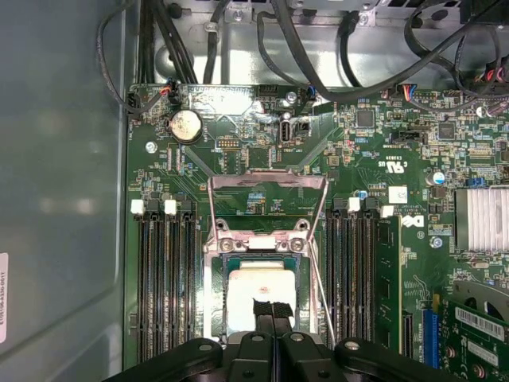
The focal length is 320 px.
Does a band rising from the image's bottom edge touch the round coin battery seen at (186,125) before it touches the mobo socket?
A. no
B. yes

A. no

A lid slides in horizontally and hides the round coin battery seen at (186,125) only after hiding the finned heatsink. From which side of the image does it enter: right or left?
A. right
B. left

A. right

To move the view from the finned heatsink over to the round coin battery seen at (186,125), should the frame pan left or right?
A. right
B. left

B. left

